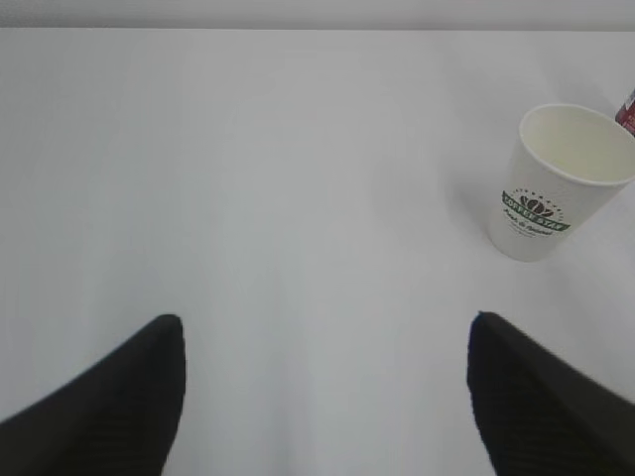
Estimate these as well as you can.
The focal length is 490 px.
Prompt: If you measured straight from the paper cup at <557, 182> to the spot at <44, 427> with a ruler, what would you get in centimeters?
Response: 34.8cm

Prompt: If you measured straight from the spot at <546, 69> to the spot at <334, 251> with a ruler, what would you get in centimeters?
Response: 39.6cm

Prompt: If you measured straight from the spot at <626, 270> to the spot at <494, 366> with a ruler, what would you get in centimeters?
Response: 40.7cm

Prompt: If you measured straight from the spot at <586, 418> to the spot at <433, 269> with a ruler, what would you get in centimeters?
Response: 34.9cm

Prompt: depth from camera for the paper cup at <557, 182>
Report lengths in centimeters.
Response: 34.4cm

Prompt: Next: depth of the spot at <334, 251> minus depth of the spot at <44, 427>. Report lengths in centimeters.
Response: 35.0cm

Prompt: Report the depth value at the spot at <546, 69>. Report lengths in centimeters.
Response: 61.4cm

